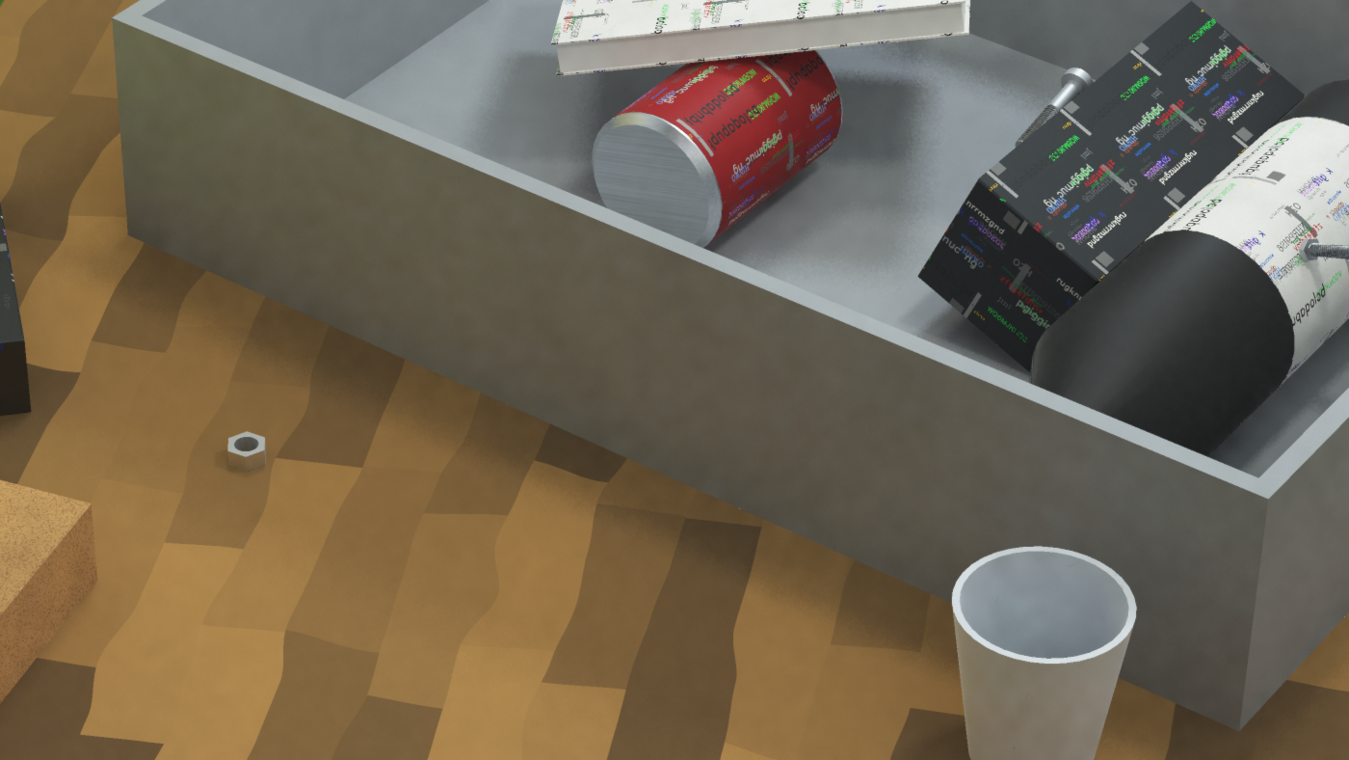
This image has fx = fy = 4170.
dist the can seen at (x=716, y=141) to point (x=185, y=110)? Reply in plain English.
The actual distance between the can seen at (x=716, y=141) and point (x=185, y=110) is close to 0.24 m.
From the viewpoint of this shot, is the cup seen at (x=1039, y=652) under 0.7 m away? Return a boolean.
false
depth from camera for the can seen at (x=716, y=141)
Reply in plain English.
The can seen at (x=716, y=141) appears at a camera distance of 1.93 m.
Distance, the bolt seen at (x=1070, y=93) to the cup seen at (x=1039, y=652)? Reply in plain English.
Measured point to point, the bolt seen at (x=1070, y=93) and the cup seen at (x=1039, y=652) are 0.34 m apart.
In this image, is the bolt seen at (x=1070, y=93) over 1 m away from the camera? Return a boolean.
true
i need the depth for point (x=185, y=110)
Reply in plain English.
In camera coordinates, point (x=185, y=110) has a depth of 1.91 m.
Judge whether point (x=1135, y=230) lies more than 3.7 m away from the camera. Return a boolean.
false
